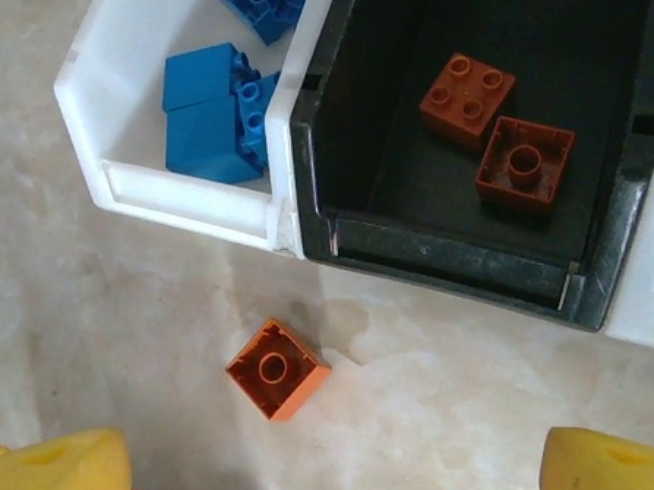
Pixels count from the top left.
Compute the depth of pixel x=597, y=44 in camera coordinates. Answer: The z-distance from the camera to pixel x=597, y=44 is 25.9 centimeters.
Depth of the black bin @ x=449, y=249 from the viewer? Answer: The z-distance from the camera to the black bin @ x=449, y=249 is 21.7 centimeters.
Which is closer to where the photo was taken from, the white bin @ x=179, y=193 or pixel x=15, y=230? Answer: Of the white bin @ x=179, y=193 and pixel x=15, y=230, the one in front from the camera's view is the white bin @ x=179, y=193.
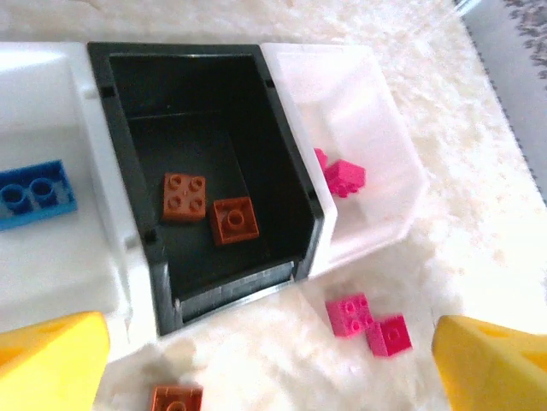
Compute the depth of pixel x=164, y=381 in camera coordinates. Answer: The z-distance from the camera to pixel x=164, y=381 is 23.4 centimeters.
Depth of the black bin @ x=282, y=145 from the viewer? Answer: The z-distance from the camera to the black bin @ x=282, y=145 is 24.2 centimeters.
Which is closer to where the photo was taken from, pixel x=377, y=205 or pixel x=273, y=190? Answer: Of pixel x=377, y=205 and pixel x=273, y=190, the one in front from the camera's view is pixel x=273, y=190.
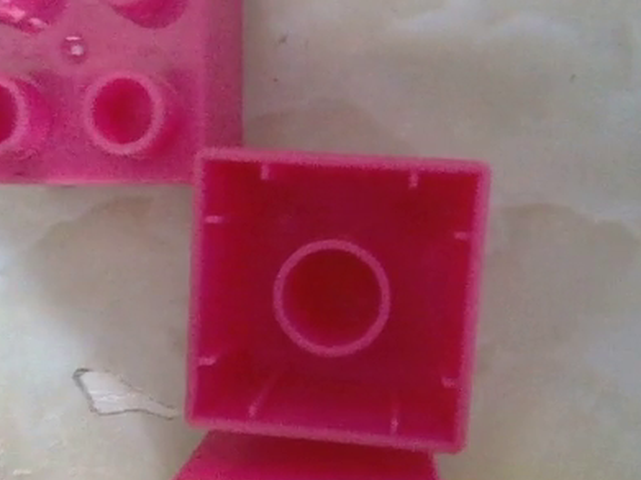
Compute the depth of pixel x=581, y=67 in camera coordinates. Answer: The z-distance from the camera to pixel x=581, y=67 is 8.9 centimeters.
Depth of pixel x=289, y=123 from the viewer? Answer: The z-distance from the camera to pixel x=289, y=123 is 9.3 centimeters.
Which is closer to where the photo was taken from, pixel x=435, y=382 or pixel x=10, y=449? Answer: Of pixel x=435, y=382 and pixel x=10, y=449, the one in front from the camera's view is pixel x=435, y=382.
